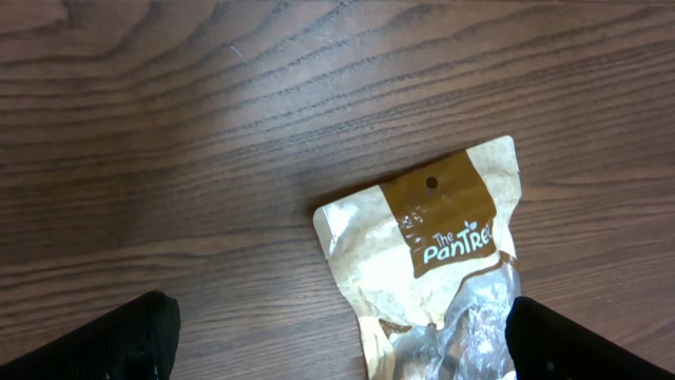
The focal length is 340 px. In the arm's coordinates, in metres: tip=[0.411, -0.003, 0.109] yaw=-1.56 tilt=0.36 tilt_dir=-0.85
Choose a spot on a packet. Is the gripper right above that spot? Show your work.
Packet: at (416, 239)
Spot straight below the gripper: (284, 204)
Offset right in the image ≈ 0.069 m
Offset up in the image ≈ -0.015 m
Image right, in the arm's axes = (cos(yaw), sin(yaw)) = (cos(-1.56), sin(-1.56)) = (0.011, -1.000)
Image up, in the arm's axes = (-sin(yaw), cos(yaw)) = (1.000, 0.011)
Move = offset right · image right + offset up · image up = 0.069 · (0.011, -1.000) + (-0.015) · (1.000, 0.011) = (-0.014, -0.069) m
New position = tip + move = (0.411, -0.003) + (-0.014, -0.069) = (0.397, -0.072) m
Distance to move = √((-0.014)² + (-0.069)²) = 0.070 m
Lined up (within 0.02 m)? 0.070 ≥ 0.02, so no
